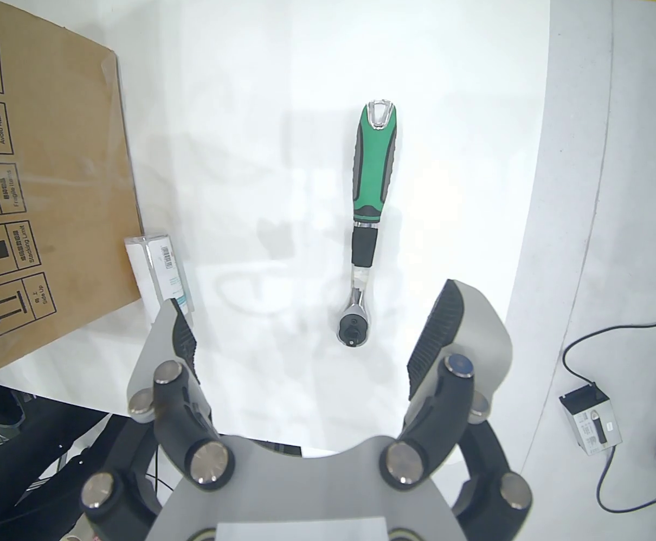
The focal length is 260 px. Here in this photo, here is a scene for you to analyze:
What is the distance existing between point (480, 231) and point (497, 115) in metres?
0.088

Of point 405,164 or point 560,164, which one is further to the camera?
point 560,164

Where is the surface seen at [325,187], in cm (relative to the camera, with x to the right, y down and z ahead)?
(-0.5, -6.8, 23.1)

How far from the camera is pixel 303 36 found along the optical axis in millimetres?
199

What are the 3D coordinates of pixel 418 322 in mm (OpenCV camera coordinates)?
(84, 54, 253)

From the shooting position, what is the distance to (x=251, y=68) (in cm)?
21.1

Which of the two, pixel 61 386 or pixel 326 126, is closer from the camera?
pixel 326 126

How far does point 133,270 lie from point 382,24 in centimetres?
30.3

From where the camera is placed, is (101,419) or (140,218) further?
(101,419)

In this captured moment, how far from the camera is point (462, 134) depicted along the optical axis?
203 millimetres

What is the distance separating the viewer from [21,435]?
613 millimetres

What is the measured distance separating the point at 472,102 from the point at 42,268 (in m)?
0.342

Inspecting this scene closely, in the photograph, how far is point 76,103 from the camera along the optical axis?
189 millimetres

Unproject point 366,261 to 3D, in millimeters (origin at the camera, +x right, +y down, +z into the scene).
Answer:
(30, -3, 225)

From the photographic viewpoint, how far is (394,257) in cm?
23.9

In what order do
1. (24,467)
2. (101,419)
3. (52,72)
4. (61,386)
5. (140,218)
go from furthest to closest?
(101,419) → (24,467) → (61,386) → (140,218) → (52,72)

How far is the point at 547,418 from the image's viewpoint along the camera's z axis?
0.861 metres

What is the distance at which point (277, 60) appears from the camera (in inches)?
8.14

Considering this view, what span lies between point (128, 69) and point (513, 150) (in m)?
0.339

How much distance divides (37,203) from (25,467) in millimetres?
898

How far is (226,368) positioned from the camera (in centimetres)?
30.8

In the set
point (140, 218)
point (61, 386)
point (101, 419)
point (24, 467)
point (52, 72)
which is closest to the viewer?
point (52, 72)

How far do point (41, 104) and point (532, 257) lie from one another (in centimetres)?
97.7
